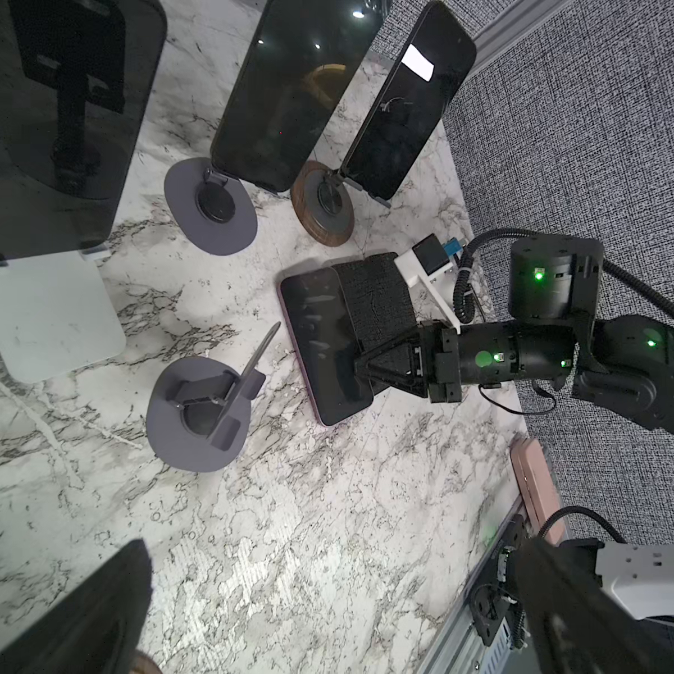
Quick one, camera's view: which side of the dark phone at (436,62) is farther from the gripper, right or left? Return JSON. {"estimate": "right"}
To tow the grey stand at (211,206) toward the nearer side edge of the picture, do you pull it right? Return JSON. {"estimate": "no"}
